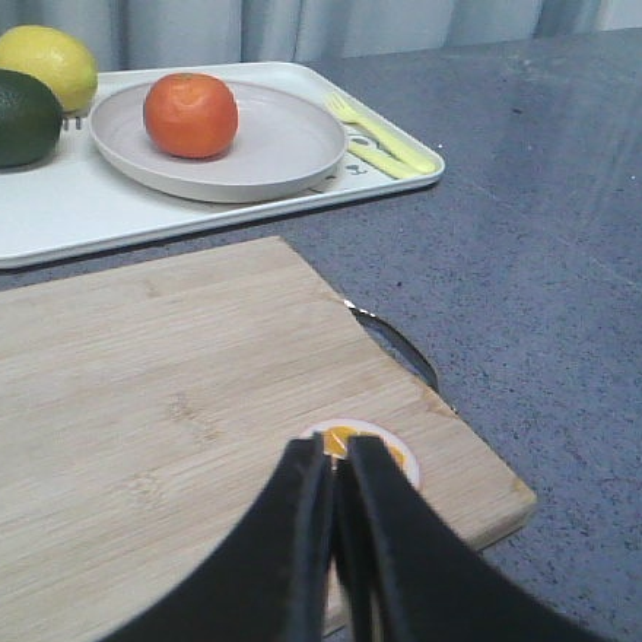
[request] If we keep only the pixel columns to the right of the yellow lemon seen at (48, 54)'s center, is the orange seen at (191, 110)'s center kept?
[reply] Yes.
[request] If a tool sweeps the orange seen at (191, 110) leftward in the camera image, does the orange seen at (191, 110) get closer to the yellow lemon?
[reply] Yes.
[request] For the shortest reach from an image edge to the wooden cutting board seen at (72, 434), should the arm enter from the left or right edge?
[reply] Left.
[request] Want the tray seen at (72, 205) farther from the image centre? Push it from which side, left or right?
[reply] Right.
